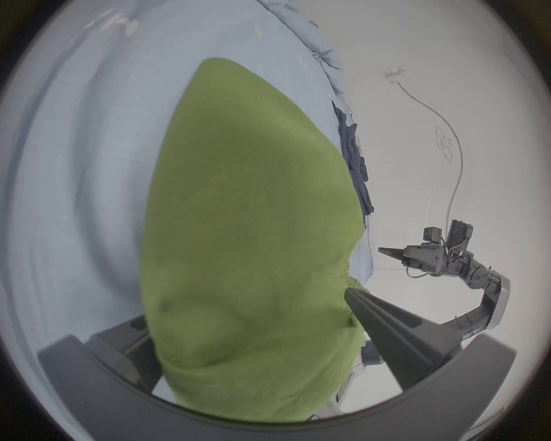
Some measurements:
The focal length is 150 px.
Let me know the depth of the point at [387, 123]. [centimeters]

About 69.5 cm.

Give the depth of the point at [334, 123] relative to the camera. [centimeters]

About 39.9 cm.

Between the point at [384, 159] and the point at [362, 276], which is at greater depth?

The point at [384, 159].

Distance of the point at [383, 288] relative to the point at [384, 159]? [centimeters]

About 75.3 cm.

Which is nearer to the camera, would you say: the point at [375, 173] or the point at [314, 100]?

The point at [314, 100].

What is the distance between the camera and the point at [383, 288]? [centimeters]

About 67.0 cm.

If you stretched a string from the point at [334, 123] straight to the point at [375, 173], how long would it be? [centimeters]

About 54.6 cm.

